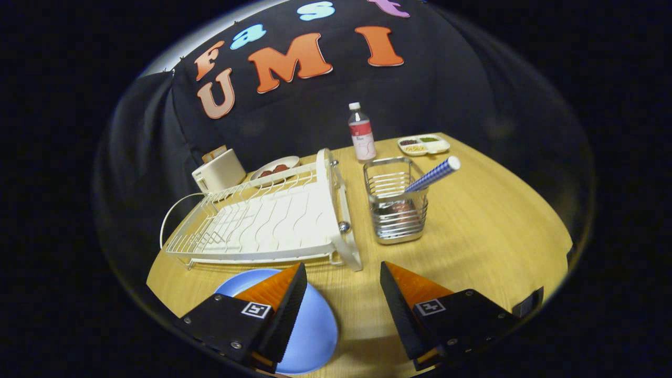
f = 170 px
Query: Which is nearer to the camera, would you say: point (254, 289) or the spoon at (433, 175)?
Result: point (254, 289)
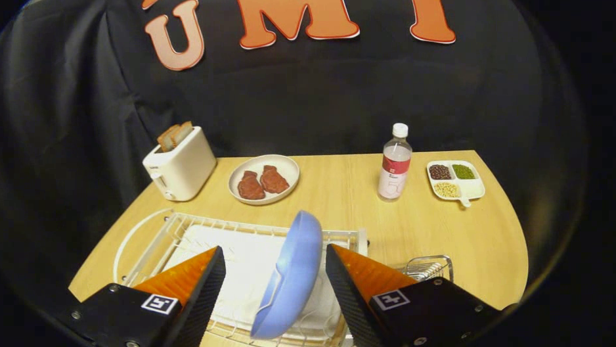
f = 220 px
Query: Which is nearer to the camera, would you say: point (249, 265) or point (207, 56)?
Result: point (249, 265)
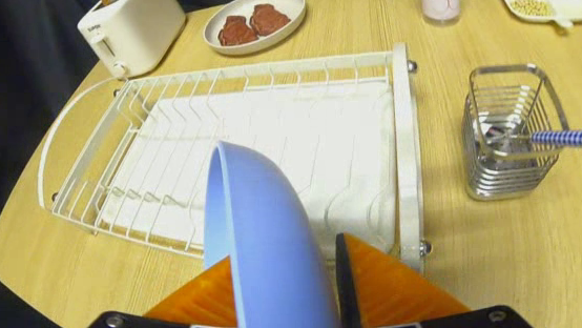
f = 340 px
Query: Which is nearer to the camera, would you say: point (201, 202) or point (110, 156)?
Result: point (201, 202)
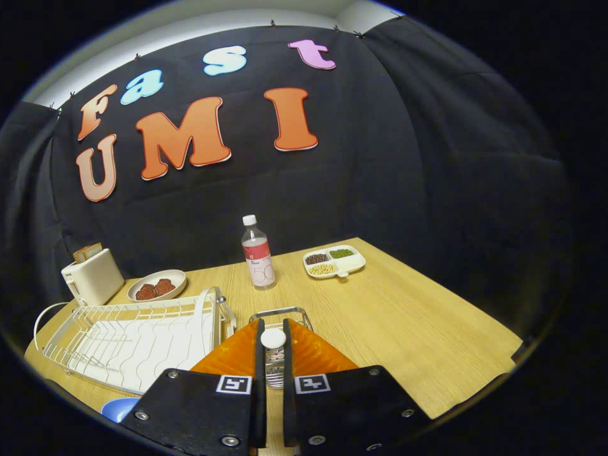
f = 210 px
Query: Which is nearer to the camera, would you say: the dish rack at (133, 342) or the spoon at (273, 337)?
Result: the spoon
